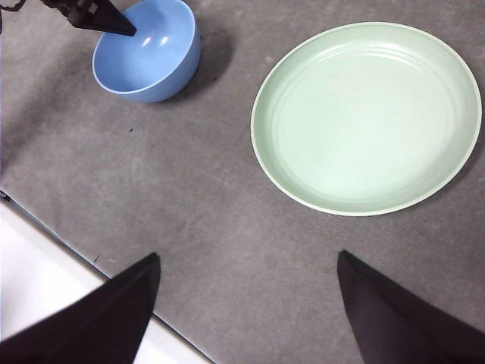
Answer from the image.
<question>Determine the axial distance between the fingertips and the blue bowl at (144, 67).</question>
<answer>Still 36.7 centimetres.</answer>
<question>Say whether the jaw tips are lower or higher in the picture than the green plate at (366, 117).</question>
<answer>The jaw tips are lower in the picture.</answer>
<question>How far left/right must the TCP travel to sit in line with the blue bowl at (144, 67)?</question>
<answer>It's 13.6 centimetres to the left.</answer>
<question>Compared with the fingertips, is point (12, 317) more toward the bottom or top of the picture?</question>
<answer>Point (12, 317) is nearer the bottom of the picture than the fingertips.</answer>
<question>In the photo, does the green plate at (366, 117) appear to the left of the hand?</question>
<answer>No</answer>
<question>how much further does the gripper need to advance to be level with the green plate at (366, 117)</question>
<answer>The green plate at (366, 117): 23.0 centimetres.</answer>
